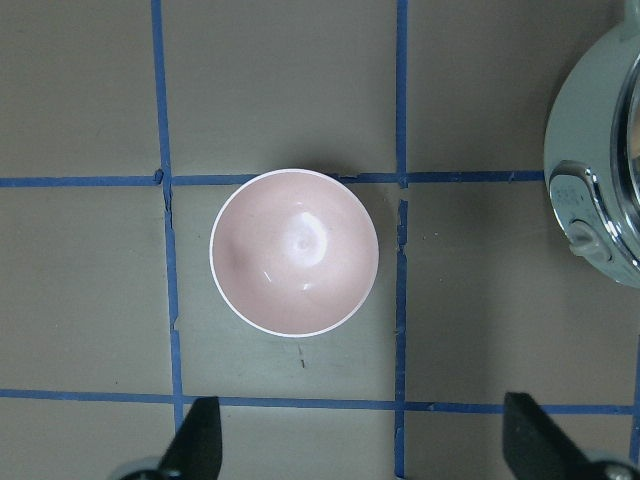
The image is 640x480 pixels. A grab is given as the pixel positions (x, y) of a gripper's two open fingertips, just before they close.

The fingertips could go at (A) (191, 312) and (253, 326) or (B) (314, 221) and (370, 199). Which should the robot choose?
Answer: B

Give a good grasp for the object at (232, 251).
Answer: [[297, 242], [389, 230]]

